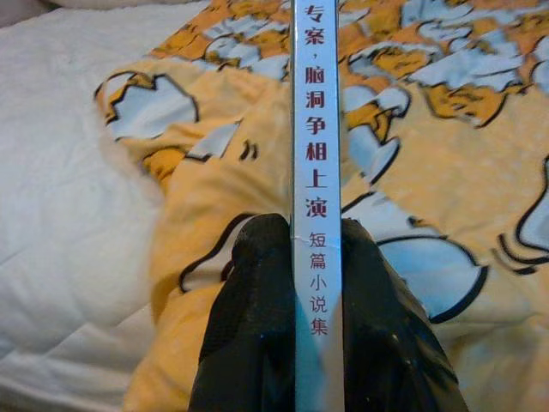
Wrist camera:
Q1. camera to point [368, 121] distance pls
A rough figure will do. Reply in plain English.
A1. It's 18 inches away.

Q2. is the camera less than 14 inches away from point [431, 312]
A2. yes

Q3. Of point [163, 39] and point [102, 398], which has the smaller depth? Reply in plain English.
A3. point [102, 398]

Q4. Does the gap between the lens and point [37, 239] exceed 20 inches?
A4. no

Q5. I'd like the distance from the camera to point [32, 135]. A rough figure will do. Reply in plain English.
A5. Estimated at 23 inches.

